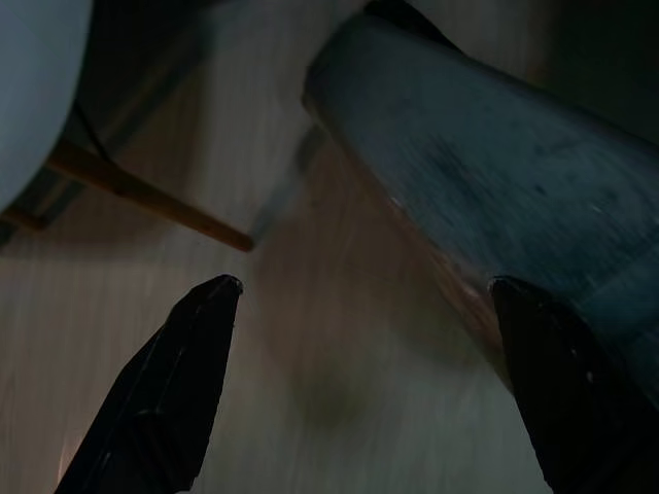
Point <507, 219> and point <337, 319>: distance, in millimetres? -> 431mm
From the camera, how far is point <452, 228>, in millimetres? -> 137mm
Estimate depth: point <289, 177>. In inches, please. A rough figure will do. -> 22in
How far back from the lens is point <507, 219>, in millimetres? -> 123mm
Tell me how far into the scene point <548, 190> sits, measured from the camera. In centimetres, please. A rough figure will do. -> 12cm
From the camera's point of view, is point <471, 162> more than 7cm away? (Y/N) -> Y
